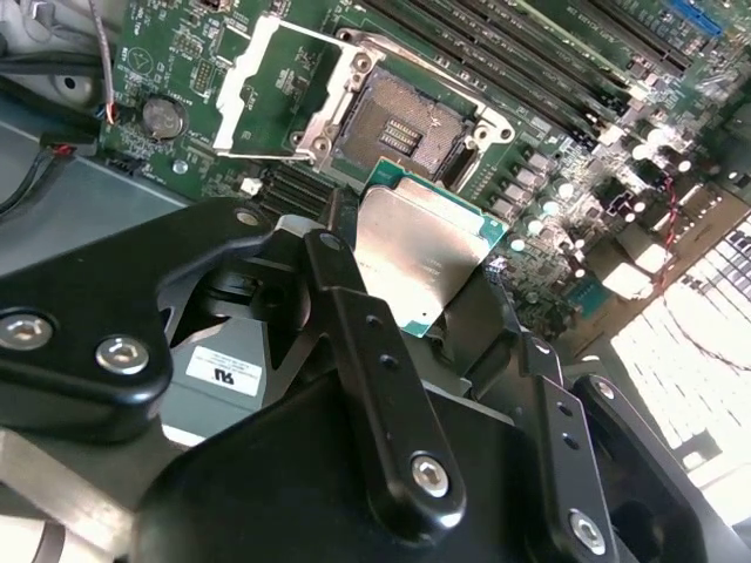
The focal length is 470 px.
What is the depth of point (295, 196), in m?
0.265
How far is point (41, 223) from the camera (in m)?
0.206
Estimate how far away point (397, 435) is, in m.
0.065
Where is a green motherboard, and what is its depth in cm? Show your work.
Location: (548, 114)
Edges: (121, 167), (711, 167)
Size in the image = 711 - 121 = 590 px
Physical size ≈ 32.0 cm
Depth = focal length · physical size / size in the image = 470 · 32.0 / 590 = 25.5 cm
